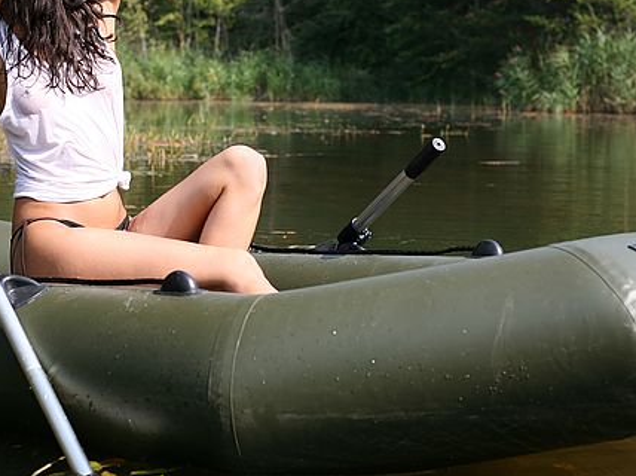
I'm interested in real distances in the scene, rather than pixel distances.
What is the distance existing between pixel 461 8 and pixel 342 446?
1230 inches

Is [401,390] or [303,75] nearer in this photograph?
[401,390]

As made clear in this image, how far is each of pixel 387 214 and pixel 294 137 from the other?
26.1 feet

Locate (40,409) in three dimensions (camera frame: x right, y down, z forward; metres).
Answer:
(-0.65, 0.40, 3.67)

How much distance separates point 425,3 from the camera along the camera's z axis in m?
34.2

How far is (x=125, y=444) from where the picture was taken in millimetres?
3610

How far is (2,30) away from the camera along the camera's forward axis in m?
3.94

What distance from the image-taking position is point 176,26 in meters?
41.8

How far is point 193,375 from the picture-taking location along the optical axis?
3441mm

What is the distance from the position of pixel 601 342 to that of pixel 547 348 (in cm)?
11

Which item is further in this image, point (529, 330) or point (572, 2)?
point (572, 2)

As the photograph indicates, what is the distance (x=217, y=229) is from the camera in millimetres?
3935

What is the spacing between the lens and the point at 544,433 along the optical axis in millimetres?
3348

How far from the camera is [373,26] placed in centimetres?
3638

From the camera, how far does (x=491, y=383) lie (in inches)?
129

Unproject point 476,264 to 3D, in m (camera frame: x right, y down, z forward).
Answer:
(0.34, 0.06, 3.43)

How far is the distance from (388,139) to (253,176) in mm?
13083

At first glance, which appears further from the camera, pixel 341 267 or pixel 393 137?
pixel 393 137

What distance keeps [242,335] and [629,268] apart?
0.83 meters

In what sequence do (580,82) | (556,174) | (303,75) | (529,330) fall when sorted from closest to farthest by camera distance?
(529,330), (556,174), (580,82), (303,75)

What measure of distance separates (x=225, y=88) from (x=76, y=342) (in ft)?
81.2

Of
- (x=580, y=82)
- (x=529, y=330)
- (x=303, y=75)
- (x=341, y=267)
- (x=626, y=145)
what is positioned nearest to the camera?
(x=529, y=330)

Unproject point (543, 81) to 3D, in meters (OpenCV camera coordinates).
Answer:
(3.44, -2.40, 24.02)
